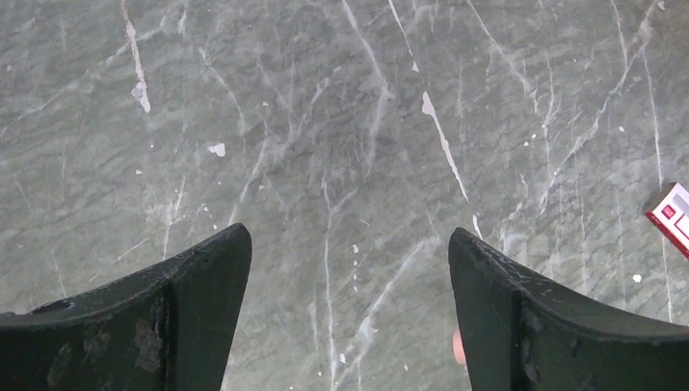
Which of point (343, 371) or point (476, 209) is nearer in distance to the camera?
point (343, 371)

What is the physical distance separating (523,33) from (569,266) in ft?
0.696

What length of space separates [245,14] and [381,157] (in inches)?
6.75

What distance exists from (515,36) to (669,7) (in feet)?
0.545

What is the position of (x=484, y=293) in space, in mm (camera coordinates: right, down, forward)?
(35, 25, 104)

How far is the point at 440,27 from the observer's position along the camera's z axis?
0.367 meters

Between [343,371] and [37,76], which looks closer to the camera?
[343,371]

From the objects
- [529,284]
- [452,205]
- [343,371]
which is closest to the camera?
[529,284]

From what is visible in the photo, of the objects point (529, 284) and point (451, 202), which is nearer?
point (529, 284)

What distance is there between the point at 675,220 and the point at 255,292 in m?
0.349

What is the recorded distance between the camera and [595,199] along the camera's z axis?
0.347m

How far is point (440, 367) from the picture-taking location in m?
0.320

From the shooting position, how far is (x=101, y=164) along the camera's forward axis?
334 mm

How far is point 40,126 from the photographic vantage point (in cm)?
33.6

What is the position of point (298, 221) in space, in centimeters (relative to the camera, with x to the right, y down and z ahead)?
(-3.6, 2.0, 33.3)

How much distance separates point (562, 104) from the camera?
14.17 inches

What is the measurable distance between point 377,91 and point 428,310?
7.29 inches

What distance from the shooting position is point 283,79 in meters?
0.352

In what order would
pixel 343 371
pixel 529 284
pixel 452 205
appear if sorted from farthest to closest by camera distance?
1. pixel 452 205
2. pixel 343 371
3. pixel 529 284

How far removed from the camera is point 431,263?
1.090 ft

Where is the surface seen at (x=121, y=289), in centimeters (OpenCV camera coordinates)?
(-4.7, 2.0, 9.0)

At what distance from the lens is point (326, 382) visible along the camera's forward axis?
0.315 metres

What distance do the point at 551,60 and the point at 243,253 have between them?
1.142 feet
